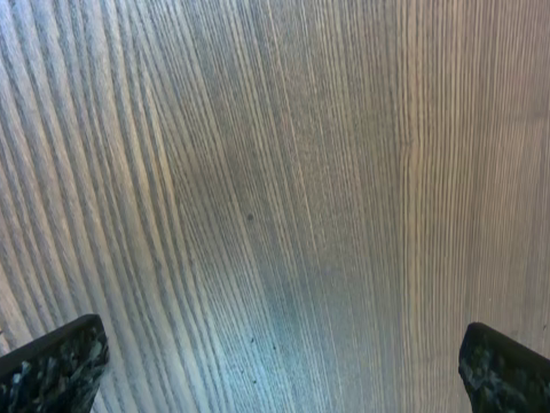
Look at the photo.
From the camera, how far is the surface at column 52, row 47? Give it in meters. Approximately 0.151 meters.
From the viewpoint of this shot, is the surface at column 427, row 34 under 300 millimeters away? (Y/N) Y.
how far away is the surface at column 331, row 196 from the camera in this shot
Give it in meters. That's 0.202 meters.
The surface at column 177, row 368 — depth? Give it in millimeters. Looks like 215 millimeters.
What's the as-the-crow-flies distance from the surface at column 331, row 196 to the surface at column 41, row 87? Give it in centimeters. Just about 14.2 centimeters.
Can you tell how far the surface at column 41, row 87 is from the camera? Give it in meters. Approximately 0.154 meters.
